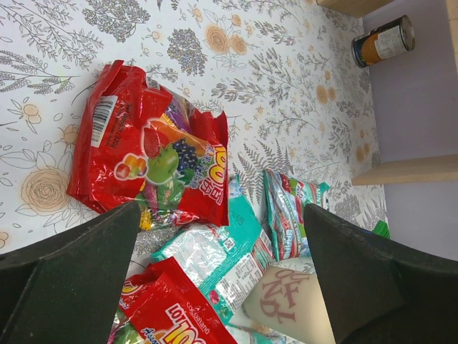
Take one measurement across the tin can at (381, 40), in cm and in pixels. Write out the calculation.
True size: about 6.9 cm
Edge pixels: (377, 28), (388, 57)
Apparent size = sqrt((388 - 377)^2 + (57 - 28)^2) = 31 px
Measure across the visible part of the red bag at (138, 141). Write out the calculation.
True size: about 13.9 cm
Edge pixels: (80, 130), (226, 159)
Apparent size = sqrt((226 - 80)^2 + (159 - 130)^2) = 149 px
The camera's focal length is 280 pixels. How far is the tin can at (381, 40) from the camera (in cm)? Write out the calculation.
Distance from the camera = focal length * true size / apparent size = 280 * 6.9 / 31 = 62.3 cm
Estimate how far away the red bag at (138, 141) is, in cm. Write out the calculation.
Distance from the camera = focal length * true size / apparent size = 280 * 13.9 / 149 = 26.1 cm
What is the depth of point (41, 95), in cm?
25.0
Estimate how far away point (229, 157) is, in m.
0.386
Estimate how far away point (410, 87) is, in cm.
66.5
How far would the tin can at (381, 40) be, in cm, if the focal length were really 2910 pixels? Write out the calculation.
Distance from the camera = focal length * true size / apparent size = 2910 * 6.9 / 31 = 647.7 cm
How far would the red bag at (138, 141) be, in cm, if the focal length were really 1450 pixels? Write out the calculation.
Distance from the camera = focal length * true size / apparent size = 1450 * 13.9 / 149 = 135.3 cm
